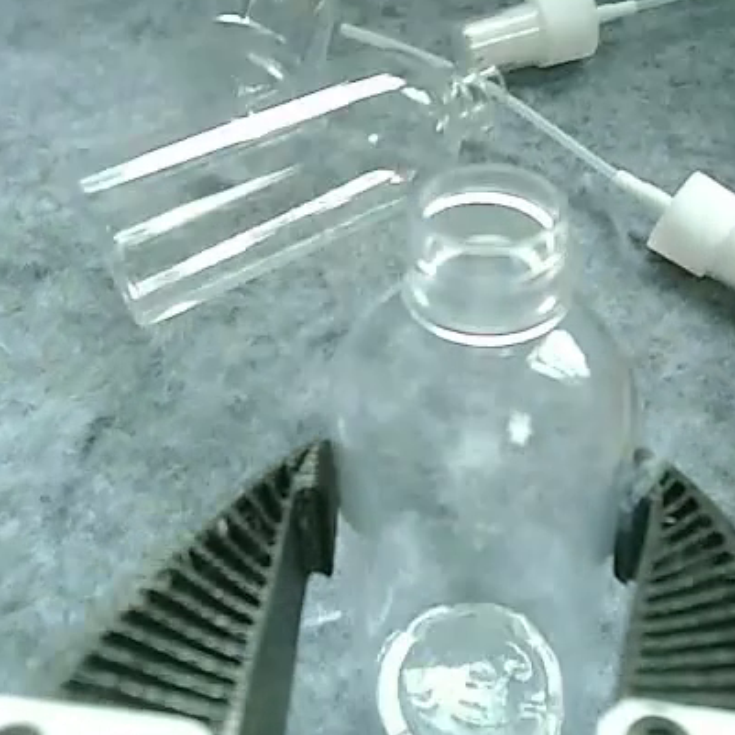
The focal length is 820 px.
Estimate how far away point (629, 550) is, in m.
0.12
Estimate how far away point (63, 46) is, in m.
0.27
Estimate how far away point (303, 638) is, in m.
0.17
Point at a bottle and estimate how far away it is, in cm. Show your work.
Position in the image: (482, 391)
Edge pixels: (338, 456), (631, 456)
Apparent span = 631 - 338 = 293 px
Actual span ≈ 4.2 cm
Depth = focal length * actual span / apparent span = 820 * 4.2 / 293 = 11.8 cm
